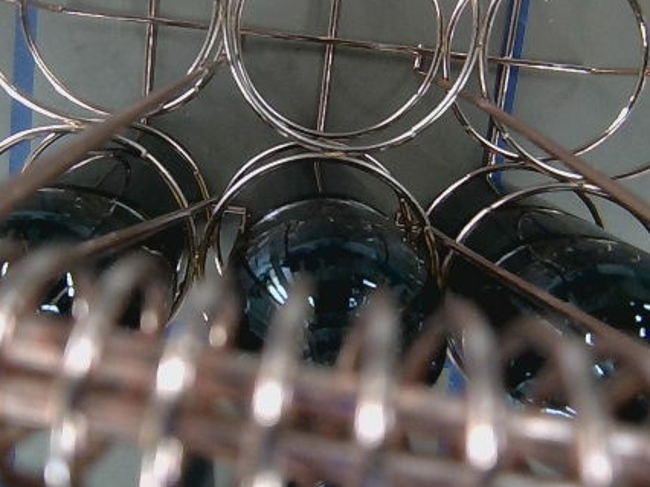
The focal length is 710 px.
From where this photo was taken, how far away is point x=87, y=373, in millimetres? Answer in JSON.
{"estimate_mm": 93}
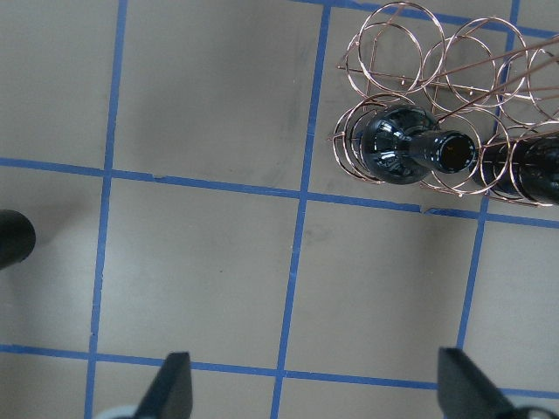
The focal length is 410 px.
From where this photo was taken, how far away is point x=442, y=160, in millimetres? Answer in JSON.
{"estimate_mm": 264}
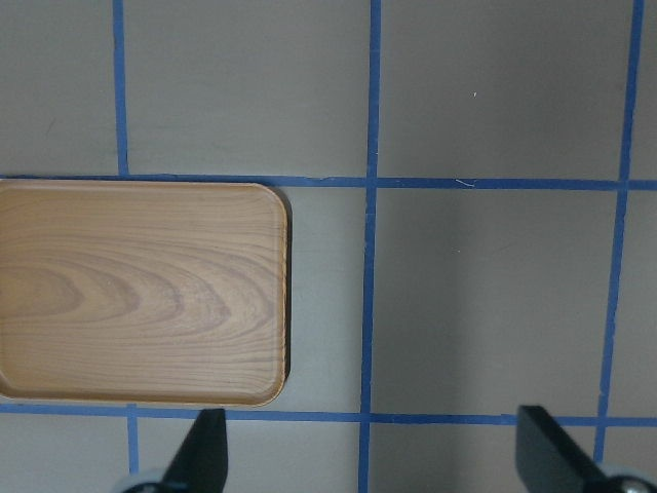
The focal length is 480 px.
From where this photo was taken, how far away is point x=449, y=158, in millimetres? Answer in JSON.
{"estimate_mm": 461}
